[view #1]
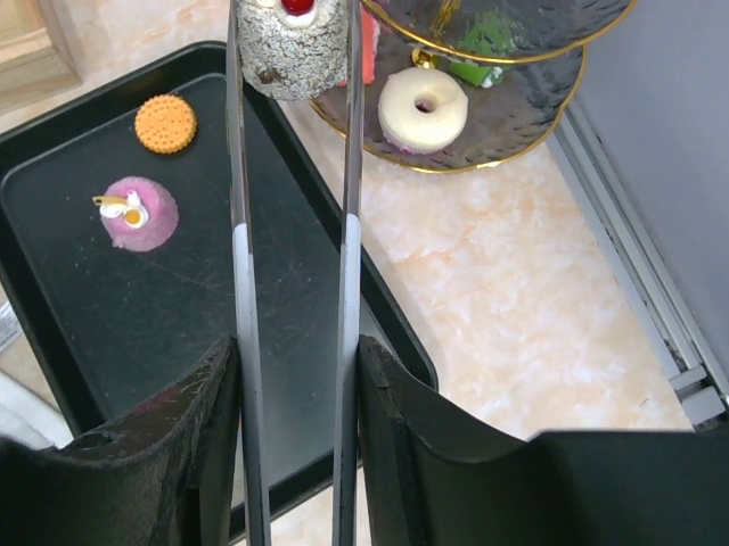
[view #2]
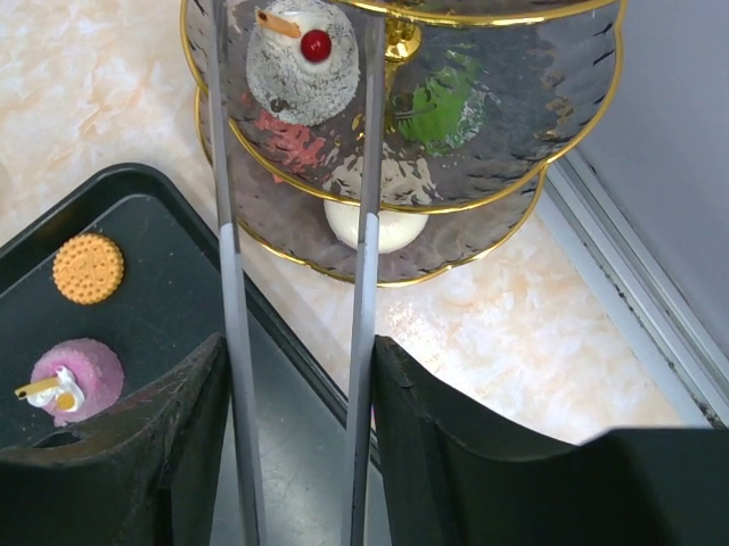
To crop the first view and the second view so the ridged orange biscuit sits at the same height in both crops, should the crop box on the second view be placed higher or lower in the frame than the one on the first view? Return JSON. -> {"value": "lower"}
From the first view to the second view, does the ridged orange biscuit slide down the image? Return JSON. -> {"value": "yes"}
